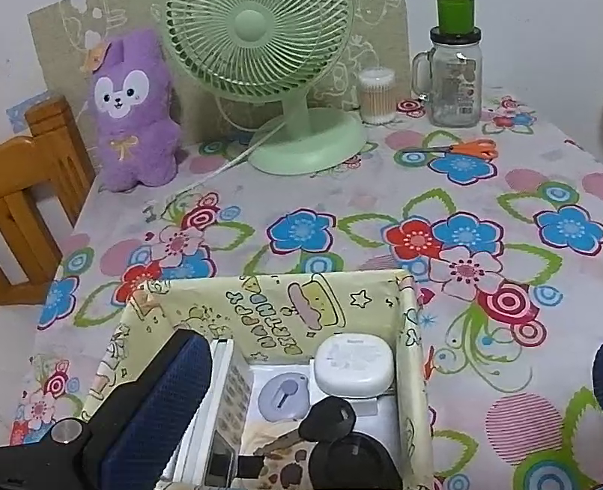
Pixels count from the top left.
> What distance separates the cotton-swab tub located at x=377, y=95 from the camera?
The cotton-swab tub located at x=377, y=95 sits about 647 mm away.
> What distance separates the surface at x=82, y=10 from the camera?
The surface at x=82, y=10 sits about 575 mm away.
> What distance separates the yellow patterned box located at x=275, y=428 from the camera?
The yellow patterned box located at x=275, y=428 sits about 306 mm away.
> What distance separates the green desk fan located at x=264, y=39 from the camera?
The green desk fan located at x=264, y=39 sits about 446 mm away.
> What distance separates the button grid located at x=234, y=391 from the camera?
The button grid located at x=234, y=391 sits about 313 mm away.
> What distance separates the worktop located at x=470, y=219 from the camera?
The worktop located at x=470, y=219 sits about 461 mm away.
